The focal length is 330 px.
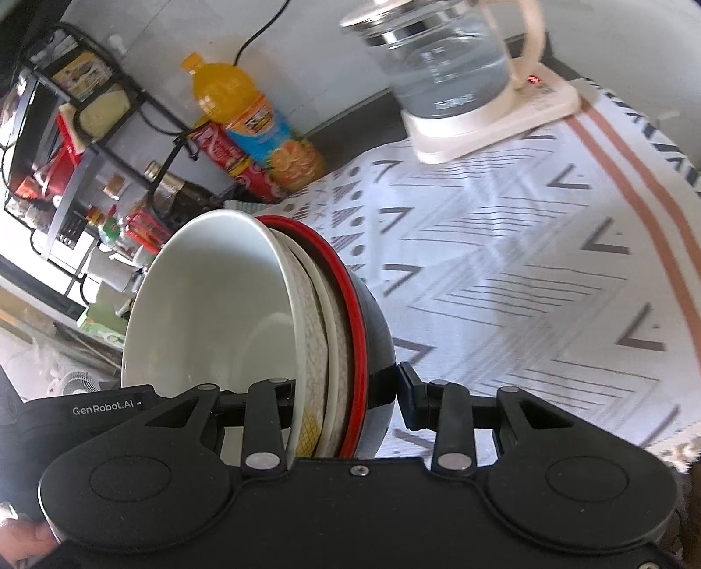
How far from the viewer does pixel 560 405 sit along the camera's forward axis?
7.52 inches

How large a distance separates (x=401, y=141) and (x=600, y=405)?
39.4 centimetres

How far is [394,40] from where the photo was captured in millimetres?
252

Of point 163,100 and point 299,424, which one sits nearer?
point 299,424

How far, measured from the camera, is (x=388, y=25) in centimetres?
23.7

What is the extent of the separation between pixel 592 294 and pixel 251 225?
24.1 centimetres

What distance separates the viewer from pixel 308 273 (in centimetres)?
11.4

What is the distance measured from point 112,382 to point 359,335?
5.439 feet

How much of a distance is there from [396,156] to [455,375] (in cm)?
29.4

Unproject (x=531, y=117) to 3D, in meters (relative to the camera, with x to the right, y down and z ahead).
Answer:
(0.192, -0.190, 0.292)

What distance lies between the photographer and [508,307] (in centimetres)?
24.5

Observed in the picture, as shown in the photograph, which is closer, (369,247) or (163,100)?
(369,247)

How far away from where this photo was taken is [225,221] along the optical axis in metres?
0.14

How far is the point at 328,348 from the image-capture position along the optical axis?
0.338 feet

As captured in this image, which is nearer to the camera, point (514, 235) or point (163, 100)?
point (514, 235)

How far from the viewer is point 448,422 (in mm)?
72

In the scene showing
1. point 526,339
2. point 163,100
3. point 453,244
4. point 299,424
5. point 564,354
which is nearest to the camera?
point 299,424

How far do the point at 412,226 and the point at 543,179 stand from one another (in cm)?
14.8

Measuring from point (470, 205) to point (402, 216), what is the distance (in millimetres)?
78

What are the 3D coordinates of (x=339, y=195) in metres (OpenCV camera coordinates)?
(-0.027, -0.129, 0.442)

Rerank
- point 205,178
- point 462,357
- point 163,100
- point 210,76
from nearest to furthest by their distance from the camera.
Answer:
point 462,357
point 210,76
point 163,100
point 205,178

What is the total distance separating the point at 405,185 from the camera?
1.216 feet

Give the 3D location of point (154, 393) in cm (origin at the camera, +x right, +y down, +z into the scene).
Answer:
(-9.6, 4.9, 12.5)
